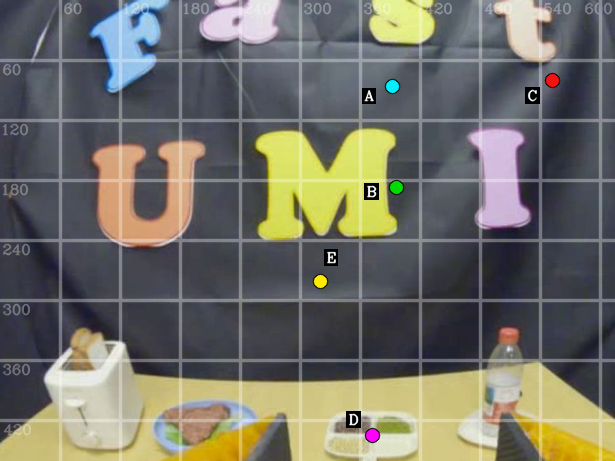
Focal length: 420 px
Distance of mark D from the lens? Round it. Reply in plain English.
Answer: 64 cm, roughly.
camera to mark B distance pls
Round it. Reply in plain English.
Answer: Close to 104 cm.
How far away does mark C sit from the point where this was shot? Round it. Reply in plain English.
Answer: 97 cm or so.
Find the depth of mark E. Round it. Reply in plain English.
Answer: Approximately 104 cm.
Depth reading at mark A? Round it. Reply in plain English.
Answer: It's about 105 cm away.
